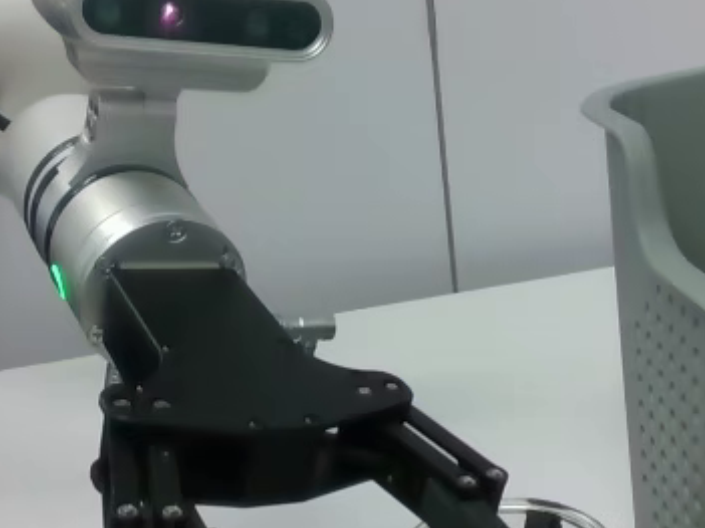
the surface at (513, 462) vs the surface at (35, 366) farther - the surface at (35, 366)
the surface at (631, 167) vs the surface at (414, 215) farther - the surface at (414, 215)
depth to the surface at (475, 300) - 813 millimeters
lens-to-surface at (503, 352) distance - 729 millimeters
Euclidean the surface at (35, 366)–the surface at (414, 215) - 275 millimeters
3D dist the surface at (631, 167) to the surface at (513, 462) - 247 millimeters
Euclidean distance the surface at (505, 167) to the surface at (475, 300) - 95 millimeters
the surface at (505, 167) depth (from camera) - 836 millimeters
